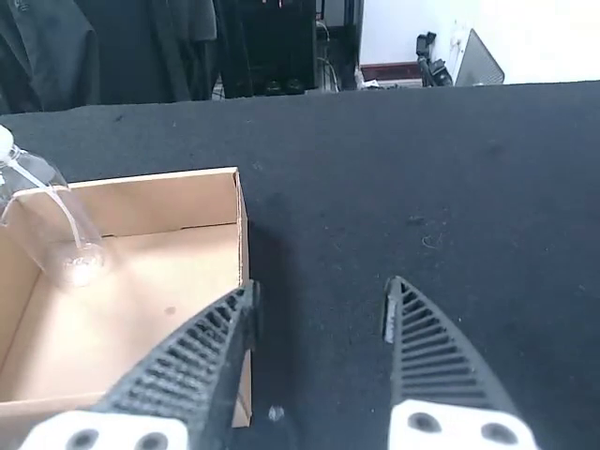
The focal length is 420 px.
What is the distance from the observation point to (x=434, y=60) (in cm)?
118.2

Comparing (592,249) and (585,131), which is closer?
(592,249)

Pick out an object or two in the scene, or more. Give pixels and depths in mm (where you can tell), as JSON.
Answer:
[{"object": "dark cabinet", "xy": [268, 47], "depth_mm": 1265}, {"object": "white wall", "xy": [524, 23]}]

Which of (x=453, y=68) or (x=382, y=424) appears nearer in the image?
(x=382, y=424)

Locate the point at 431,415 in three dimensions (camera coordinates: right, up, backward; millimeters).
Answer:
(26, -37, -80)

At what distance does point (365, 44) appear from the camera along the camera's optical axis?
1.329 m

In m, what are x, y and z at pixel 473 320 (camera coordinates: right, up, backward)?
(0.100, -0.056, -0.240)

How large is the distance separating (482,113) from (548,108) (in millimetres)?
55

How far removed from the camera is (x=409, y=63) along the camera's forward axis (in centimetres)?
131.1

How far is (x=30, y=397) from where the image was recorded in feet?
0.754

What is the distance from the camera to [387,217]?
29.3 centimetres

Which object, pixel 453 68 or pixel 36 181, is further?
pixel 453 68

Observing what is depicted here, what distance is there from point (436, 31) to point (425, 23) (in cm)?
9.2

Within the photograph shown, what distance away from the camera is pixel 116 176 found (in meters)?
0.343

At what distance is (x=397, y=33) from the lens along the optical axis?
1.277 meters

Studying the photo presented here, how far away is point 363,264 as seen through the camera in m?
0.269

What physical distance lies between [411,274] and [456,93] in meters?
0.200

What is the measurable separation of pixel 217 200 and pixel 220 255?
0.120ft
